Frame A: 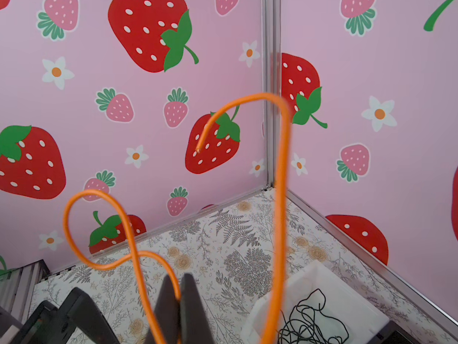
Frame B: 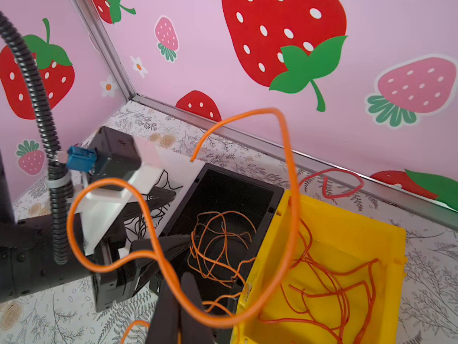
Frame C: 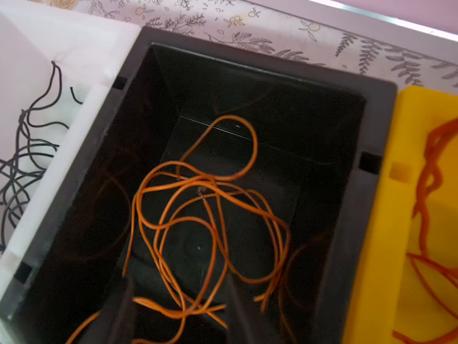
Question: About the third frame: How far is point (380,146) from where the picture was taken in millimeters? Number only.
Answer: 106

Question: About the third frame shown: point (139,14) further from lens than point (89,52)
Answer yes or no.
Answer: Yes.

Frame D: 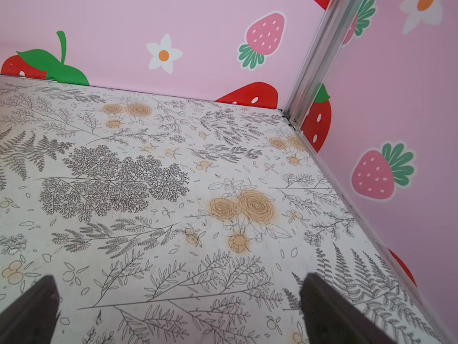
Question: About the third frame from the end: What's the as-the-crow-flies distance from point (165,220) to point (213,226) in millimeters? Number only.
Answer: 96

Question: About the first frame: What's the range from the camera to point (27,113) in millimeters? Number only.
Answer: 459

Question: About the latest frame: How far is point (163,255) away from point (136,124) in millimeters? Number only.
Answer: 195

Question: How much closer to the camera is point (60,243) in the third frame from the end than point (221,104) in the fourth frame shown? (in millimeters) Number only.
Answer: 289

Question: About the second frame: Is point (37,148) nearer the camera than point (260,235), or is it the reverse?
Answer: point (260,235)

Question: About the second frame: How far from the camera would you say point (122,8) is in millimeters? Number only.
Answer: 492

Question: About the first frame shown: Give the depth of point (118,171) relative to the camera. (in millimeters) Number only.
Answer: 618

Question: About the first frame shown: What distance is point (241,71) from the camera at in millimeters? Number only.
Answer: 669

